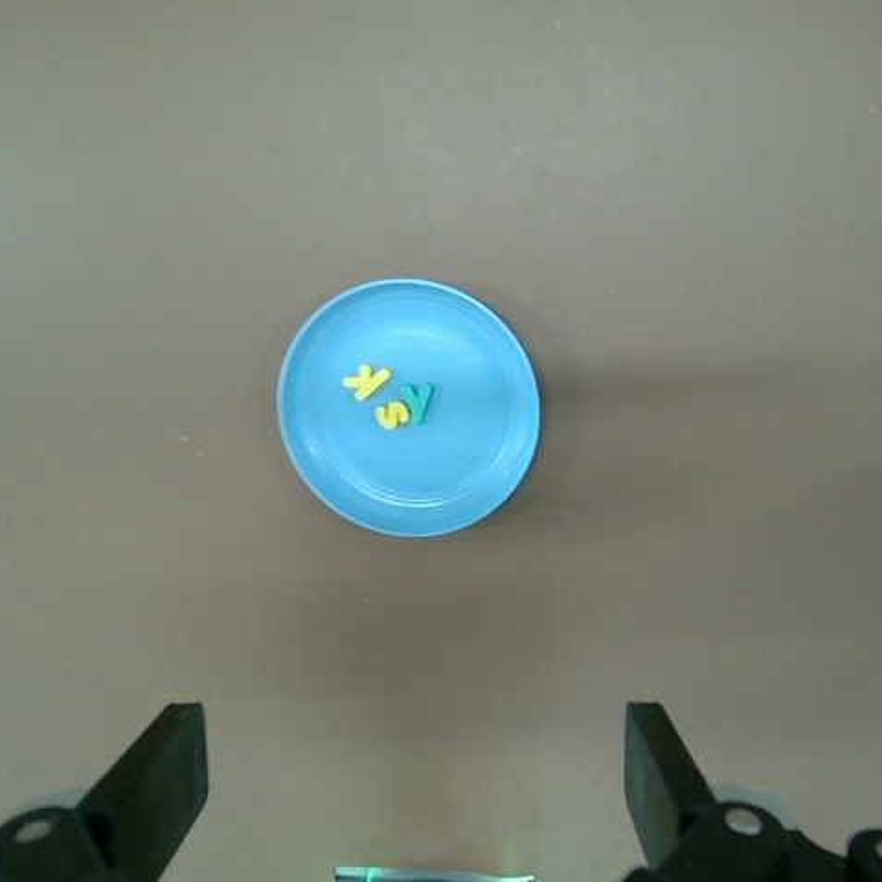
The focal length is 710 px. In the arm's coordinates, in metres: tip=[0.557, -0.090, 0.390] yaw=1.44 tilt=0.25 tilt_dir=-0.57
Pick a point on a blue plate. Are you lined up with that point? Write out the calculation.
Blue plate: pixel (460, 395)
Spot straight below the gripper: (504, 370)
Offset right in the image ≈ -0.034 m
Offset up in the image ≈ -0.021 m
Image right, in the arm's axes = (cos(yaw), sin(yaw)) = (cos(1.44), sin(1.44)) = (0.130, 0.991)
Image up, in the arm's axes = (-sin(yaw), cos(yaw)) = (-0.991, 0.130)
Move = offset right × image right + offset up × image up = -0.034 × (0.130, 0.991) + (-0.021) × (-0.991, 0.130) = (0.016, -0.036) m
Target = tip + move = (0.557, -0.090) + (0.016, -0.036) = (0.573, -0.126) m
Length of the move = √(0.016² + (-0.036)²) = 0.039 m
Lined up (within 0.02 m)? 0.039 ≥ 0.02, so no
